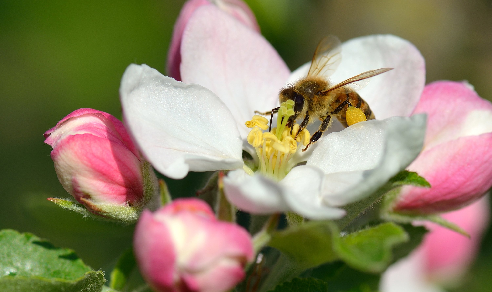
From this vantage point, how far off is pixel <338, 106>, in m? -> 0.113 m
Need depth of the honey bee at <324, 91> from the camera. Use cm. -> 11.4 cm
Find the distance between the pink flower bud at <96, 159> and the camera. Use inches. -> 3.7 in
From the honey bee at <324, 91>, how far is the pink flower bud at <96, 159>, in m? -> 0.035 m
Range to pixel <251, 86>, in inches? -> 4.6 in
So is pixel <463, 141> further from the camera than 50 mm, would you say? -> Yes
